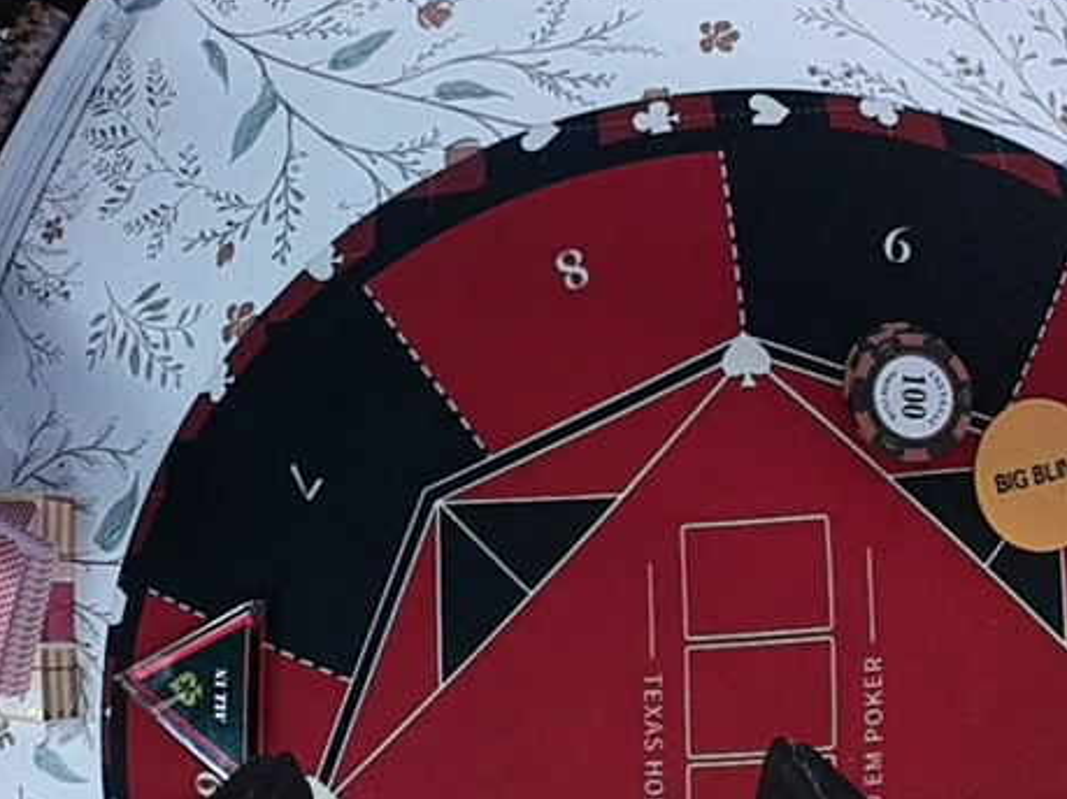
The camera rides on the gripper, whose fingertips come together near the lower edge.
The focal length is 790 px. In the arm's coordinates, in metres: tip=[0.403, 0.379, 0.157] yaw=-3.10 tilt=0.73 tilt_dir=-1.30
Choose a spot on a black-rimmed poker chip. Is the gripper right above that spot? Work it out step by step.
Black-rimmed poker chip: at (910, 391)
Spot straight below the gripper: (619, 681)
Offset right in the image ≈ 0.094 m
Offset up in the image ≈ 0.081 m
Image right, in the arm's axes = (cos(yaw), sin(yaw)) = (cos(-3.10), sin(-3.10)) = (-0.999, -0.042)
Image up, in the arm's axes = (-sin(yaw), cos(yaw)) = (0.042, -0.999)
Move = offset right · image right + offset up · image up = 0.094 · (-0.999, -0.042) + 0.081 · (0.042, -0.999) = (-0.091, -0.085) m
Target = tip + move = (0.403, 0.379) + (-0.091, -0.085) = (0.312, 0.294) m
Distance to move = √((-0.091)² + (-0.085)²) = 0.125 m
Lined up (within 0.02 m)? 0.125 ≥ 0.02, so no
